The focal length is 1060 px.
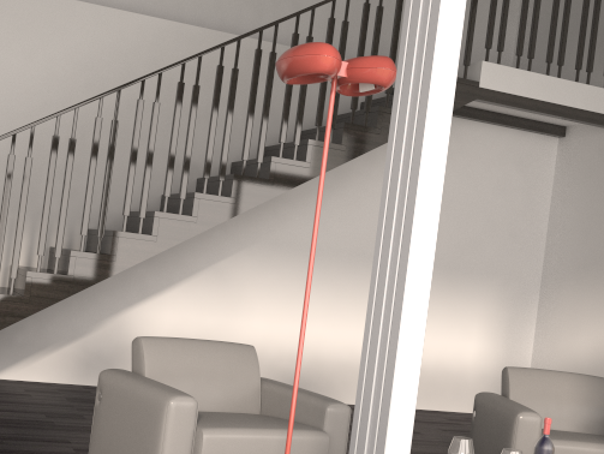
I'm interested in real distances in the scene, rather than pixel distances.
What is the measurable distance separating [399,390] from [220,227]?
6.95m

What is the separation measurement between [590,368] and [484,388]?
1.09 m

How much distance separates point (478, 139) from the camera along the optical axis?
32.1 feet

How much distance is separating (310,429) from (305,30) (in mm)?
6110

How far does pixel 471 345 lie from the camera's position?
385 inches

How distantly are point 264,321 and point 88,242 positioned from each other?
5.39ft

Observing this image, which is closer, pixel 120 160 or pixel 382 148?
pixel 120 160

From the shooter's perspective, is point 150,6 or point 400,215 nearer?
point 400,215

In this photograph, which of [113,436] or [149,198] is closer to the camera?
[113,436]

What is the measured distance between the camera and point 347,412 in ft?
16.2

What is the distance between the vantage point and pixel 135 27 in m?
8.64

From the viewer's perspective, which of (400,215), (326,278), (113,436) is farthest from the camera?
(326,278)

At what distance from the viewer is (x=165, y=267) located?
344 inches

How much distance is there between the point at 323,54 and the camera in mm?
3064

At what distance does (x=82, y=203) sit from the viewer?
8495 millimetres

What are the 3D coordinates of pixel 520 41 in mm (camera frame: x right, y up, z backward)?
(1814, 1537, -8802)

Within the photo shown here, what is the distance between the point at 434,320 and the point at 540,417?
4120 millimetres

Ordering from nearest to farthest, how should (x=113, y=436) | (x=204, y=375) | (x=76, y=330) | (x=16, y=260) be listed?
(x=113, y=436) < (x=204, y=375) < (x=16, y=260) < (x=76, y=330)

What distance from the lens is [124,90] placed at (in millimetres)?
8606

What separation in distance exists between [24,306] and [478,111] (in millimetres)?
4490

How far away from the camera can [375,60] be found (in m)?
3.15

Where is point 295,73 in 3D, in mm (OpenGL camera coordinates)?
(-17, 453, -3169)

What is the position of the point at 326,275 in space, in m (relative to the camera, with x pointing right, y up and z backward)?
(0.21, -0.42, -9.25)
